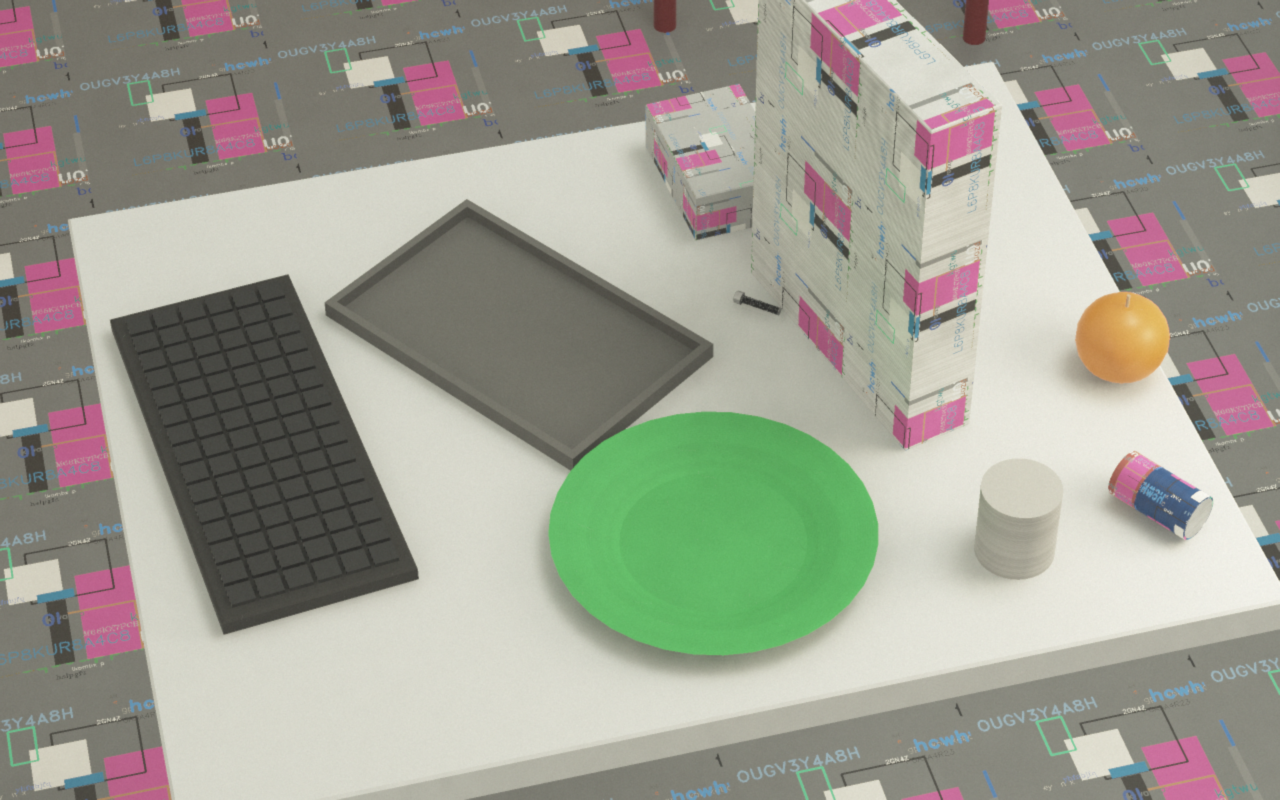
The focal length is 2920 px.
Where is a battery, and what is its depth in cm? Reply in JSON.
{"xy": [1160, 495], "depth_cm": 189.4}
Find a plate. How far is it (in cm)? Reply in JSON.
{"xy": [713, 533], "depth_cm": 190.7}
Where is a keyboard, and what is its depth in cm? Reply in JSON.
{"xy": [261, 454], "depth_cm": 194.3}
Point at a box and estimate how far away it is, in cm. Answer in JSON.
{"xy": [875, 202], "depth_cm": 187.0}
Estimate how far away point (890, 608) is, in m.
1.87
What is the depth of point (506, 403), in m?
2.00
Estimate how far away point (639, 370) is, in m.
2.02
